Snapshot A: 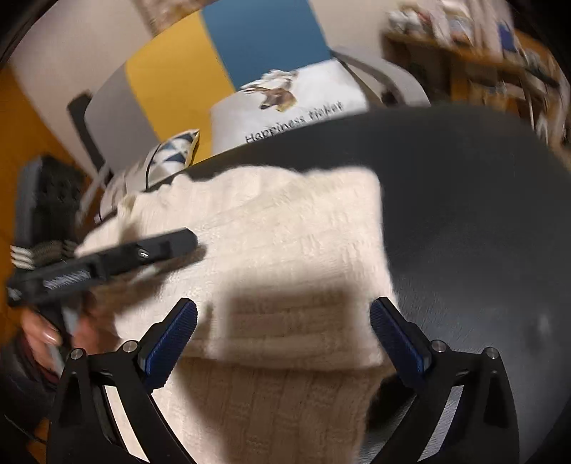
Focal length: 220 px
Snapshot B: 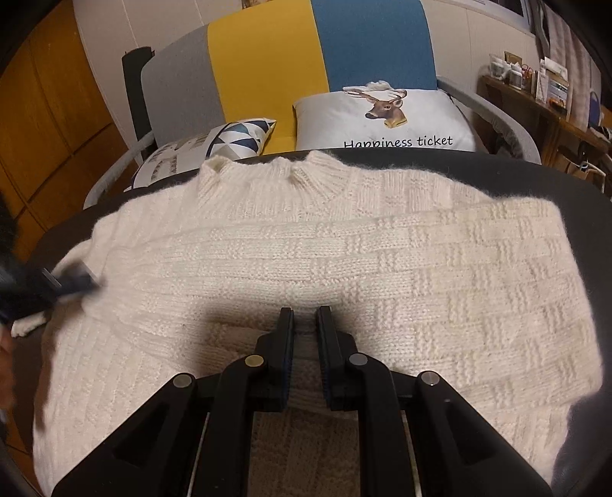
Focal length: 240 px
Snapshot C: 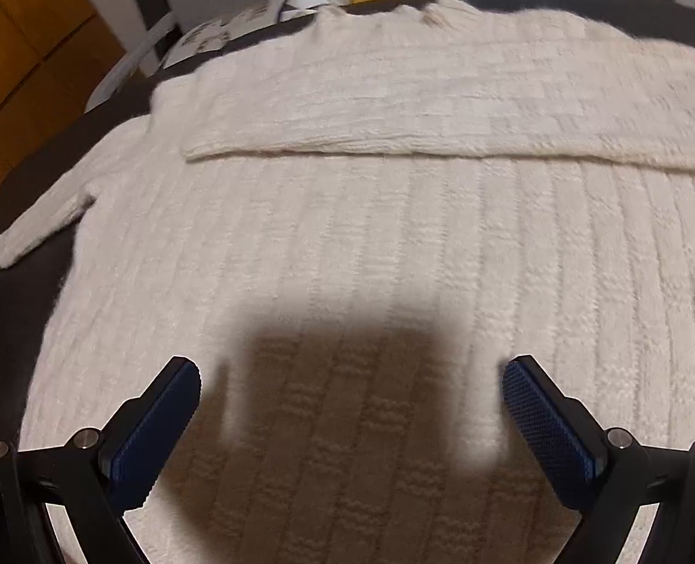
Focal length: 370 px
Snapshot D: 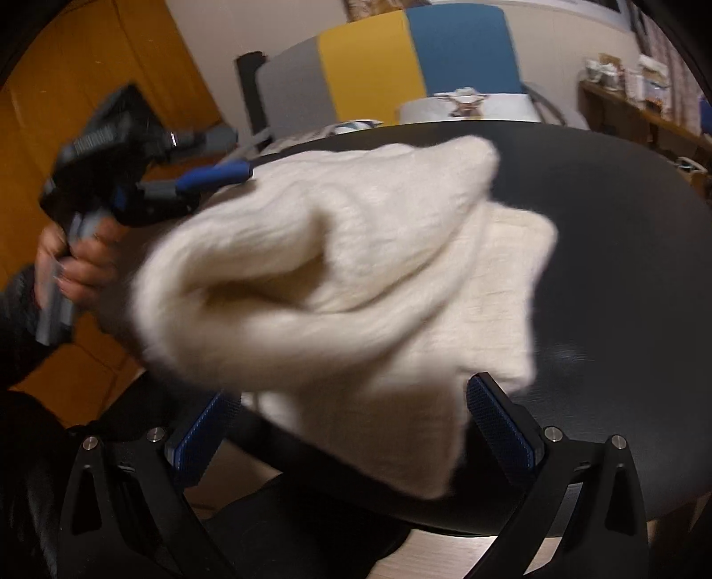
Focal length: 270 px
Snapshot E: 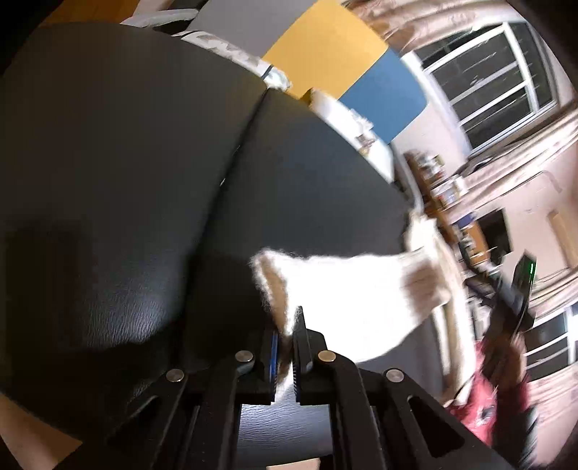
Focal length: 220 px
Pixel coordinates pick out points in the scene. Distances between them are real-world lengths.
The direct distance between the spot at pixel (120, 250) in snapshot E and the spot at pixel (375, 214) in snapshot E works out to 300 mm.
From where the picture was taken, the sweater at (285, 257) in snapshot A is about 143 mm away.
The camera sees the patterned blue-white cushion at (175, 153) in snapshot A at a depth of 632 mm.
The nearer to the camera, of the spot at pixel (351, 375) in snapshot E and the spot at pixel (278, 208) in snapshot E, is the spot at pixel (351, 375) in snapshot E.
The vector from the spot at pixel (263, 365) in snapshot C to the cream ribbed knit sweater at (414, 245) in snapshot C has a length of 78 mm.
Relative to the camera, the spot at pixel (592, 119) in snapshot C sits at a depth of 145 mm.
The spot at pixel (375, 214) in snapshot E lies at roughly 294 mm from the camera.
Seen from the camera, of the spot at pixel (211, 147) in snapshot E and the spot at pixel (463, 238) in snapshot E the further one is the spot at pixel (463, 238) in snapshot E.
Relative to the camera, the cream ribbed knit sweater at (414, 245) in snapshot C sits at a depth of 149 mm.
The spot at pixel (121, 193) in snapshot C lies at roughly 249 mm from the camera.
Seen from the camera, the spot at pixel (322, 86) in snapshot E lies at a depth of 679 mm.
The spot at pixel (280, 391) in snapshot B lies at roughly 66 mm from the camera.
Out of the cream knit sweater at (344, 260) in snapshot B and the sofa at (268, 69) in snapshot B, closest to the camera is the cream knit sweater.
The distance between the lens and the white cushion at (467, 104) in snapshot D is 655 mm.
